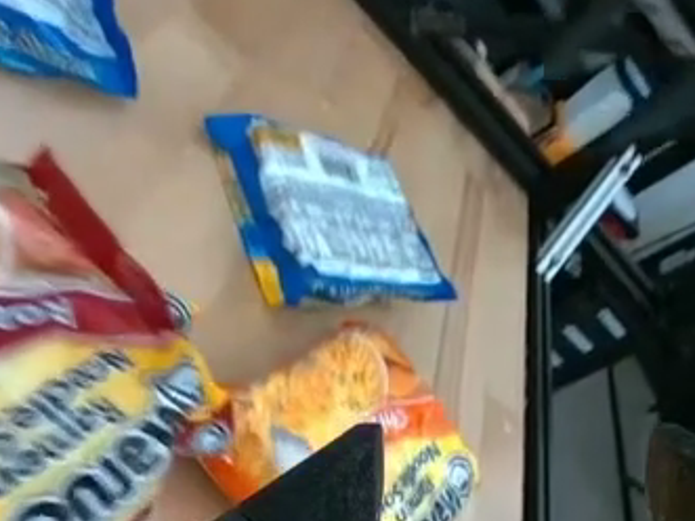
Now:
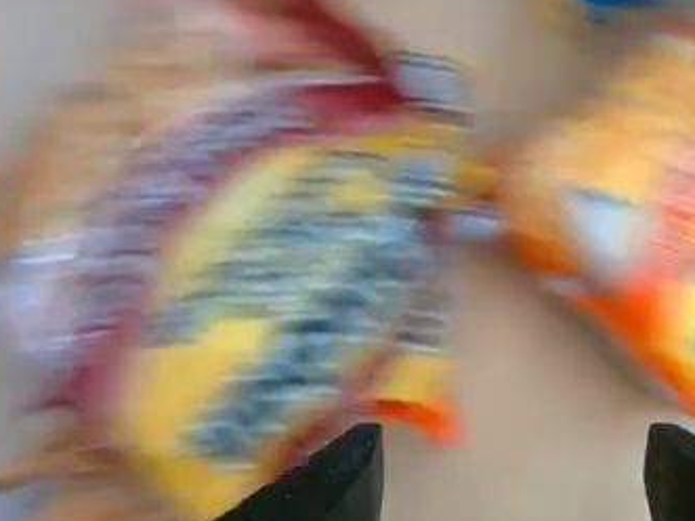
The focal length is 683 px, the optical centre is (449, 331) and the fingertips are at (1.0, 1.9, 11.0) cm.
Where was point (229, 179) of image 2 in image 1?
out of view
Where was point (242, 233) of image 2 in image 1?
out of view
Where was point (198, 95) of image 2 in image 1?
out of view
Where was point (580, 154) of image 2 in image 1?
[283, 401]
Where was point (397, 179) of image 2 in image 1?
[150, 385]
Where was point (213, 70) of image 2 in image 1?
out of view
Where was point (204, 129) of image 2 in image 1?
out of view
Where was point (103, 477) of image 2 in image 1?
out of view
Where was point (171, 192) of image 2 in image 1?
out of view
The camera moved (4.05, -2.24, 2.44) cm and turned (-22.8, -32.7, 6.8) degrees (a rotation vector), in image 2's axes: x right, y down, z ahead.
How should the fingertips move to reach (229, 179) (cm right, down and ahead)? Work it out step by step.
Match in image 1: out of view, so can't triangulate
Depth ≈ 15.6 cm
Right of the camera = (x − centre x) × depth / focal length = (229 − 449) × 15.6 / 683 = -5.0 cm
Down from the camera = (y − centre y) × depth / focal length = (179 − 331) × 15.6 / 683 = -3.5 cm
Offset = (right, down, depth) − fingertips = (-5.0, -3.5, 15.6) − (1.0, 1.9, 11.0) = (-6.0, -5.4, 4.6) cm
Between the fingers? no
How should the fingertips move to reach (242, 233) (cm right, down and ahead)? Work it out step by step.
Match in image 1: out of view, so can't triangulate
Depth ≈ 15.3 cm
Right of the camera = (x − centre x) × depth / focal length = (242 − 449) × 15.3 / 683 = -4.6 cm
Down from the camera = (y − centre y) × depth / focal length = (233 − 331) × 15.3 / 683 = -2.2 cm
Offset = (right, down, depth) − fingertips = (-4.6, -2.2, 15.3) − (1.0, 1.9, 11.0) = (-5.6, -4.1, 4.3) cm
Between the fingers? no
